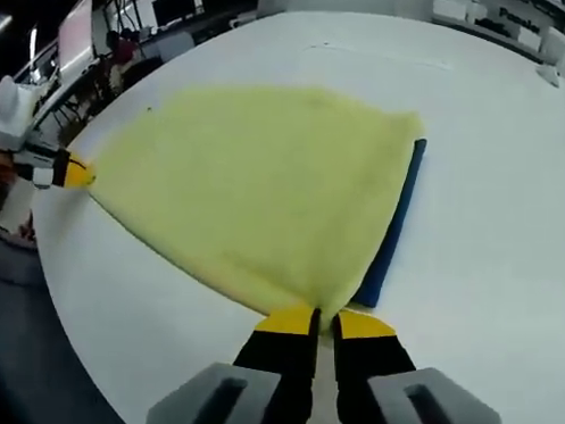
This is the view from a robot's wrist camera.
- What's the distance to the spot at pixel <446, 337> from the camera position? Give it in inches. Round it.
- 4in from the camera.
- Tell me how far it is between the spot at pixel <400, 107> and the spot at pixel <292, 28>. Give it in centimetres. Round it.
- I'd say 51cm.
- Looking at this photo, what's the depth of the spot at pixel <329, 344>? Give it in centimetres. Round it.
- 11cm, roughly.
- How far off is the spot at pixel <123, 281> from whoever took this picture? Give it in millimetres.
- It's roughly 152mm from the lens.
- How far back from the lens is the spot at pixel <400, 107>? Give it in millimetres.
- It's roughly 217mm from the lens.
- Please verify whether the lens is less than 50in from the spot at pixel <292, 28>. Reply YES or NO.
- YES
